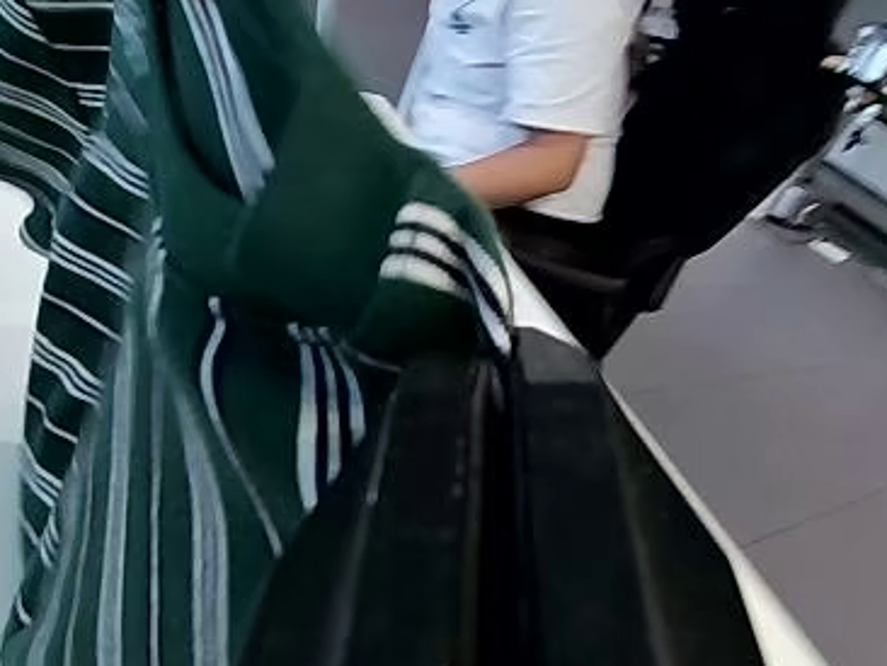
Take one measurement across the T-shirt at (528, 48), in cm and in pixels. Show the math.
True size ≈ 28.7 cm
Endpoints: (429, 20), (622, 76)
Apparent size = √((622 - 429)² + (76 - 20)²) = 201 px
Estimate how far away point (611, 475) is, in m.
0.067
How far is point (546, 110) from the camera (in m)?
0.941
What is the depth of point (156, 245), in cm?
12.4
